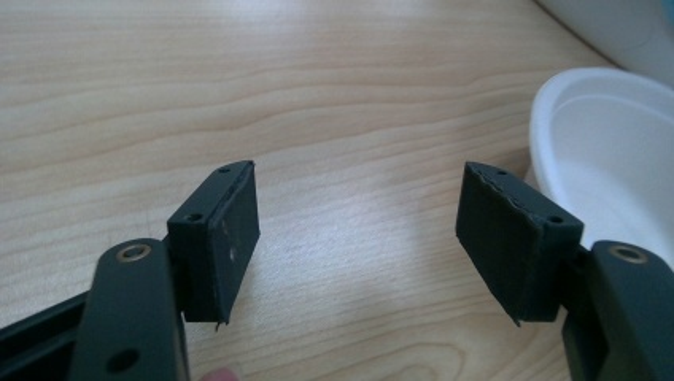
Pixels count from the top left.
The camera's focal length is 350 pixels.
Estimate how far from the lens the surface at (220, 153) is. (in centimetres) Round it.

It's about 14 centimetres away.

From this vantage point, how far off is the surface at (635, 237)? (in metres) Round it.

0.17 metres from the camera.

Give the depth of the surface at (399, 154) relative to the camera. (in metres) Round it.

It's roughly 0.16 metres from the lens.

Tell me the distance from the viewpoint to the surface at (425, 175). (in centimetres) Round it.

It's 16 centimetres away.

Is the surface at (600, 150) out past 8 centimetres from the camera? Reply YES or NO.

YES

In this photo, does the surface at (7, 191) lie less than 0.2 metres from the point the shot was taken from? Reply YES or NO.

YES

